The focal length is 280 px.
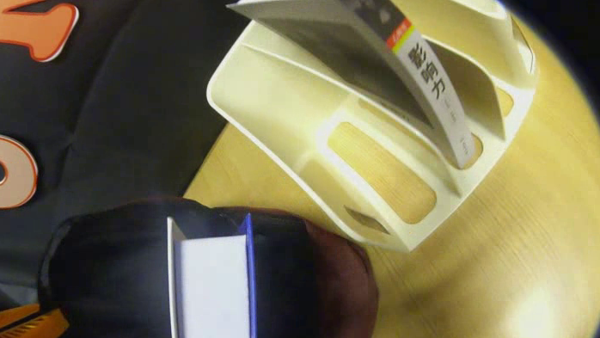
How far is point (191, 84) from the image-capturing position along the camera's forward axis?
1.608 feet

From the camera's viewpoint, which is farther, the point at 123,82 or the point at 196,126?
the point at 196,126

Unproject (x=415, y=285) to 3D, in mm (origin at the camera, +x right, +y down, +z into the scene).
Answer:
(137, 127, 259)

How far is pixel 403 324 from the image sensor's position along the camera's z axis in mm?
244

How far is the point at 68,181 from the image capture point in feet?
1.38

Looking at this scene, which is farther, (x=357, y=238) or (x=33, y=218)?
(x=33, y=218)

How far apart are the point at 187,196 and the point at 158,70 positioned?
369 mm

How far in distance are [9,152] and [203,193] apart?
17.31 inches

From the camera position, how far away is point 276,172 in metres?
0.47

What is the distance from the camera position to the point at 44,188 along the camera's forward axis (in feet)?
1.28

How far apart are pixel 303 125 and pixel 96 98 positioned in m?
0.35

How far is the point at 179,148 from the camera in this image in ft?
1.88

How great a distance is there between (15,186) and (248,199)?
494mm

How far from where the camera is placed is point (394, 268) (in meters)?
0.28

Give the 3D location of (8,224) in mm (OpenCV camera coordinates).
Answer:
(-656, 100, 355)

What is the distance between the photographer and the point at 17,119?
0.28 m

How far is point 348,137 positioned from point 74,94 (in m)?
0.44

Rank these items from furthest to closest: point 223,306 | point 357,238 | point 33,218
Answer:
point 33,218 > point 357,238 > point 223,306

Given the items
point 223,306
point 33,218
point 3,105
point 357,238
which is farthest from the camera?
point 33,218

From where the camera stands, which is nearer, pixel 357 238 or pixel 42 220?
pixel 357 238

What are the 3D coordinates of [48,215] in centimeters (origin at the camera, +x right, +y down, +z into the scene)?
(-55.8, 8.8, 42.5)

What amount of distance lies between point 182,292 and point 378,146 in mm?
301

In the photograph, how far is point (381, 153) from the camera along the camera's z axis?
1.103ft
